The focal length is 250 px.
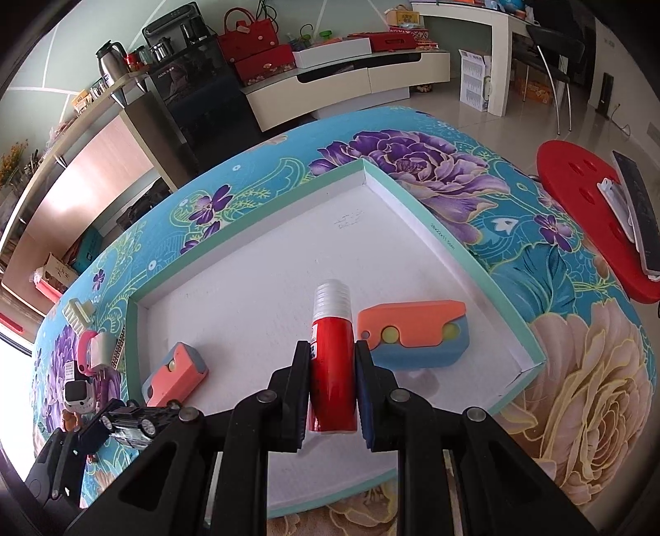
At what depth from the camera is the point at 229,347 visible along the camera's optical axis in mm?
190

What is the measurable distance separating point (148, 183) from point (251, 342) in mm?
1633

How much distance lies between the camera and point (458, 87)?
1.301m

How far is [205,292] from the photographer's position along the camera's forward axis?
0.224 m

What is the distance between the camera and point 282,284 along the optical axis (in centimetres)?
20.7

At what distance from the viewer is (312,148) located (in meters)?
0.297

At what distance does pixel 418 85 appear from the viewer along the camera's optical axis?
1220 mm

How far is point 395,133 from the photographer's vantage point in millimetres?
284

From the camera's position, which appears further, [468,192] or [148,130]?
[148,130]

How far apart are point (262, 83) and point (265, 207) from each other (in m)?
1.173

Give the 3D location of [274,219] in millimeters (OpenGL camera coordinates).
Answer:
(-52, 62, -234)

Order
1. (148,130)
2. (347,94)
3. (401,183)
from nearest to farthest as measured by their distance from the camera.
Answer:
(401,183)
(148,130)
(347,94)

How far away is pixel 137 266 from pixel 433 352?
1.182 feet

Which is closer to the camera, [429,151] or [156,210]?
[429,151]

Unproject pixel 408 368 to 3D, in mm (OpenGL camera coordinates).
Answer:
(52, -55, -152)

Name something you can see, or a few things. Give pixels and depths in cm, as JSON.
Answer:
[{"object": "red bottle", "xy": [333, 381], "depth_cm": 9.7}, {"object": "tray", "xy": [453, 243], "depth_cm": 16.1}, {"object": "floral cloth", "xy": [433, 164], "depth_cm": 24.0}]

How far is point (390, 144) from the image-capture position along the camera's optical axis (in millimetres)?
271

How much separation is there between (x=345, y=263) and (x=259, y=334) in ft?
0.290
